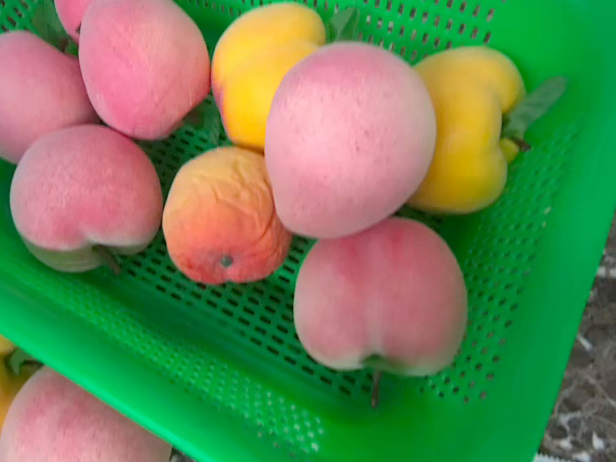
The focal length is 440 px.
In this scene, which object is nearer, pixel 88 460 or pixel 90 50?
pixel 88 460

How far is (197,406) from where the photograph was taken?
0.557ft

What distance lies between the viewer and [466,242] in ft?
0.864

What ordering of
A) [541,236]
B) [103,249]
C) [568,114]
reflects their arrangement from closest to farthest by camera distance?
[541,236], [568,114], [103,249]

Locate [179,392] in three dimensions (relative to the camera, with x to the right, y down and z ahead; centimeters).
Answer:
(-5.3, 6.2, 17.4)

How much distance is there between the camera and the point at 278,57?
0.787ft

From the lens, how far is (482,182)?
0.233 meters

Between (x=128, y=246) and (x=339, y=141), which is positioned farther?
(x=128, y=246)

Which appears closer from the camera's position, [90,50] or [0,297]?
[0,297]

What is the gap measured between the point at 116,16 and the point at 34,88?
6.8 centimetres

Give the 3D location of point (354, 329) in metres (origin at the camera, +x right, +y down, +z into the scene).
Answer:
(0.019, 0.041, 0.197)

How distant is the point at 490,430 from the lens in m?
0.161

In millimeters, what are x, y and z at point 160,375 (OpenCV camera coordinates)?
(-64, 58, 181)

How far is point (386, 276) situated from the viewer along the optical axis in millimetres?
198

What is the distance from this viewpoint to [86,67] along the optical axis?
0.771 feet

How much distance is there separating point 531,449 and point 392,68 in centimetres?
14.0

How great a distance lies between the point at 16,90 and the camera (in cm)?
24.4

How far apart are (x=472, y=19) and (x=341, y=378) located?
0.200 metres

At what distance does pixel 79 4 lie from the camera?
27.1 centimetres

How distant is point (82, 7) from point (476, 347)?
0.290 m

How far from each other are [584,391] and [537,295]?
0.388 ft

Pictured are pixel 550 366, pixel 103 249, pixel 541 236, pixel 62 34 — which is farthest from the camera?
pixel 62 34

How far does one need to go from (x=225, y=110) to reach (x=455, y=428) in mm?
188
